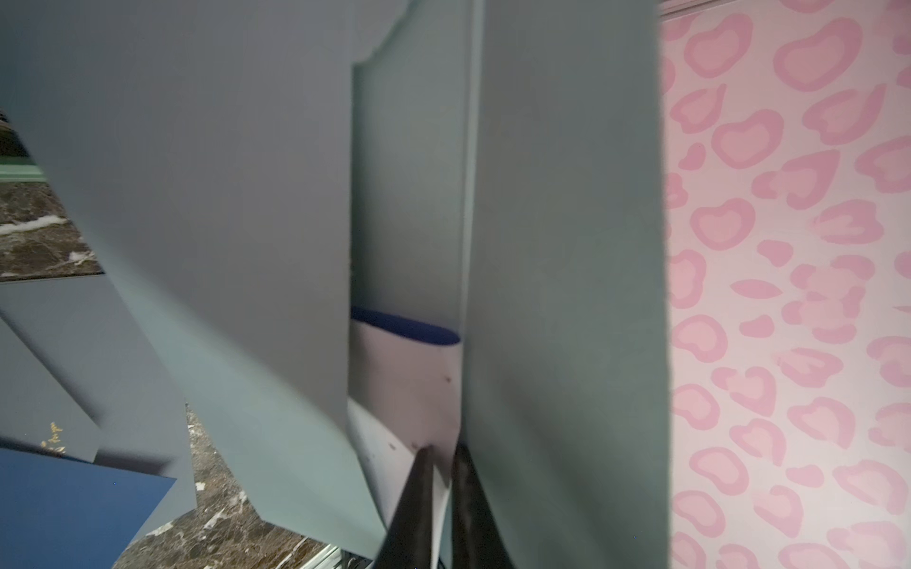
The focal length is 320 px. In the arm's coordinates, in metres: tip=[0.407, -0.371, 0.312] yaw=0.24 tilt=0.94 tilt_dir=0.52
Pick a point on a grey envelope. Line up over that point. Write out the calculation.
Grey envelope: at (71, 318)
Where the gripper would land: (445, 463)
Offset right in the picture ≈ -0.056 m
Offset up in the picture ≈ -0.005 m, after correcting for the viewing angle (in raw pixels, the point is above the landing spot)
Picture right, in the arm's axes = (cos(yaw), sin(yaw)) = (cos(0.24), sin(0.24)) = (0.971, 0.238)
Picture up, in the arm's axes = (-sin(yaw), cos(yaw)) = (-0.238, 0.971)
Move = offset right * picture right + offset up * picture up = -0.056 * (0.971, 0.238) + (-0.005) * (-0.238, 0.971) = (-0.053, -0.018) m
New position = tip + move = (0.407, -0.371) + (-0.053, -0.018) = (0.354, -0.389) m
Length of the move = sqrt((-0.053)^2 + (-0.018)^2) = 0.056 m
Lined up already (within 0.02 m)? 0.056 >= 0.02, so no
